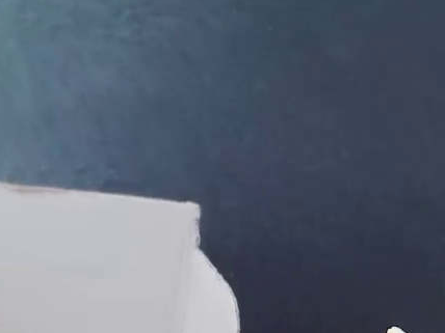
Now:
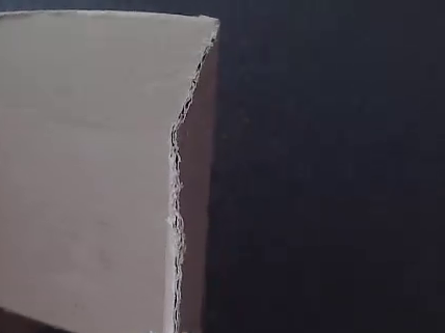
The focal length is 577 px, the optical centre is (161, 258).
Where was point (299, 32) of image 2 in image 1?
[249, 170]
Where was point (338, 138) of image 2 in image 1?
[284, 275]
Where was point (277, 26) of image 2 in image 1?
[227, 165]
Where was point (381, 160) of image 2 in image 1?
[325, 293]
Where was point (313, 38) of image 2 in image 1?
[262, 175]
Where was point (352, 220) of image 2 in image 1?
out of view
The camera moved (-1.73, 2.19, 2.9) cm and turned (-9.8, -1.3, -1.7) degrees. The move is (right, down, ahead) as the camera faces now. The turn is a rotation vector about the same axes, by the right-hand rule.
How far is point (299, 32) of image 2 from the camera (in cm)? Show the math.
Same point in image 1: (249, 170)
Lens distortion: too large to triangulate
Estimated depth ≈ 30.9 cm
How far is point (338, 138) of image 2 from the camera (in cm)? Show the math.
Same point in image 1: (284, 275)
Lens distortion: too large to triangulate
Estimated depth ≈ 29.3 cm
